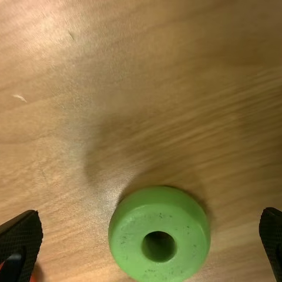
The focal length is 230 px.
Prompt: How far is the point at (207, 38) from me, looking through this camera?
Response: Estimated at 0.106 meters.

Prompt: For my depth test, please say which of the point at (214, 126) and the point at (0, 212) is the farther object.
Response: The point at (0, 212) is deeper.

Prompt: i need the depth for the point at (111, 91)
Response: 0.116 meters from the camera.

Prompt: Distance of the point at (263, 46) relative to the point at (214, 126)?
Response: Just about 0.044 meters.

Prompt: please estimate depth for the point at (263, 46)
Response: I'd estimate 0.105 meters.

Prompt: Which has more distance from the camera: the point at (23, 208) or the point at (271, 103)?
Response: The point at (23, 208) is the farther one.

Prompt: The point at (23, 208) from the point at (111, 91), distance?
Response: About 0.087 meters, straight-line.

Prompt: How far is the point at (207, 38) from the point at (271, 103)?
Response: Just about 0.045 meters.

